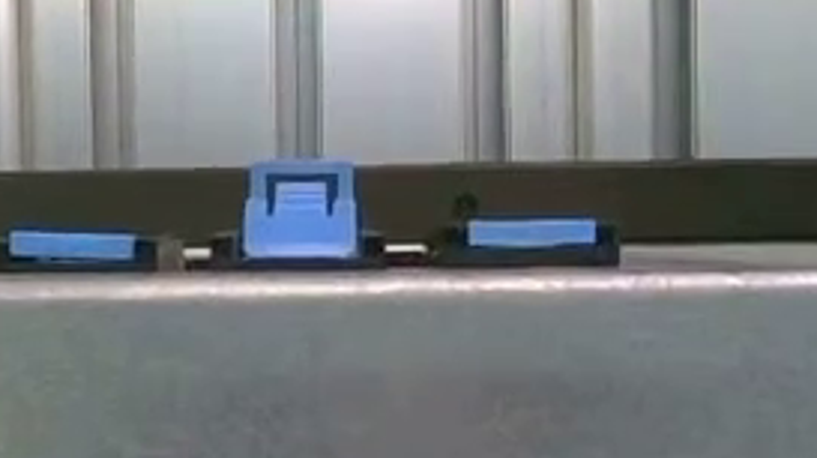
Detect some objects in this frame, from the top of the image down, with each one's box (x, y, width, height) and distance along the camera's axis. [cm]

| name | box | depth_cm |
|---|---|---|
| blue plastic clip | [239, 162, 123, 98] | 11.7 |
| blue plastic clip | [467, 219, 135, 32] | 10.4 |
| blue plastic clip | [6, 230, 132, 33] | 10.5 |

